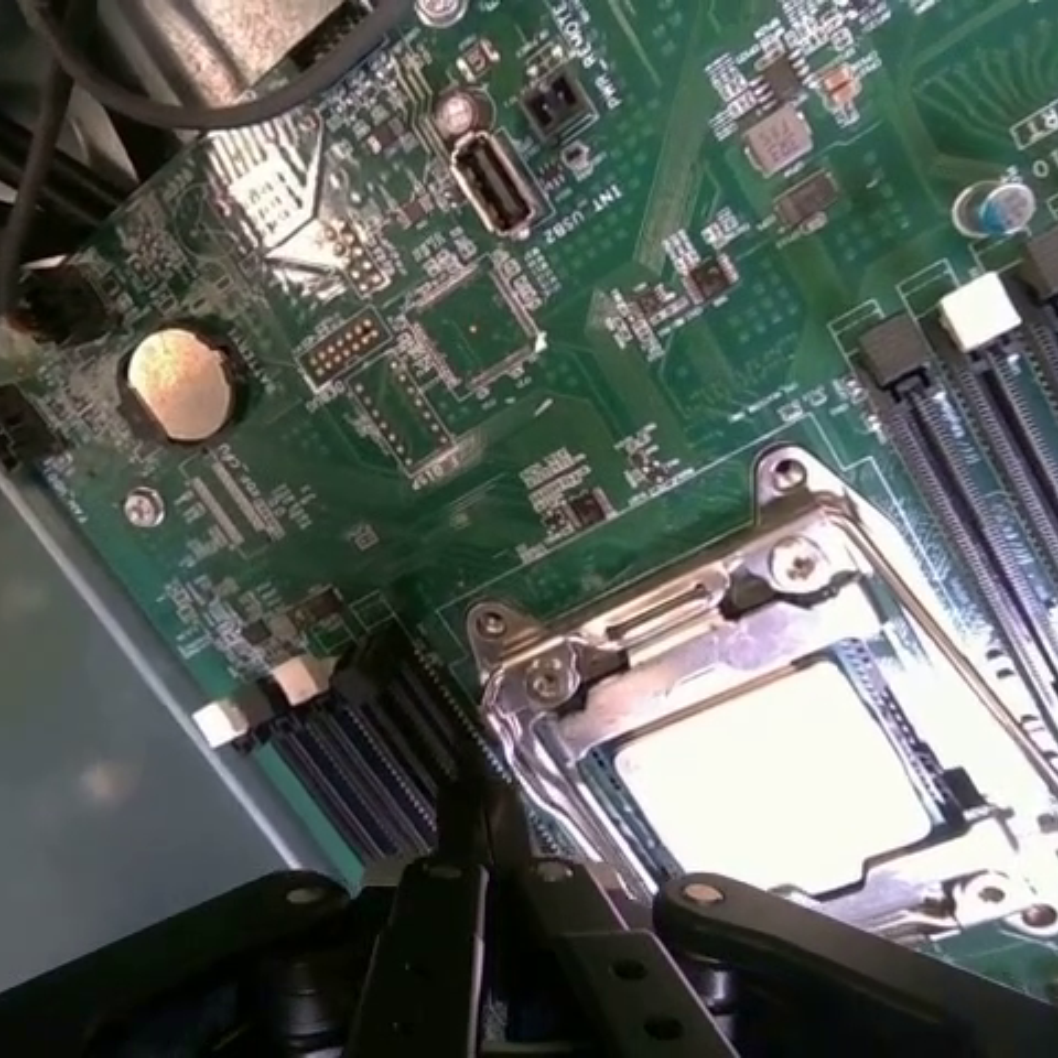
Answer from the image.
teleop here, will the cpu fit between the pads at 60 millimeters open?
yes
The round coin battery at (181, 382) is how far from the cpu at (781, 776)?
around 124 millimeters
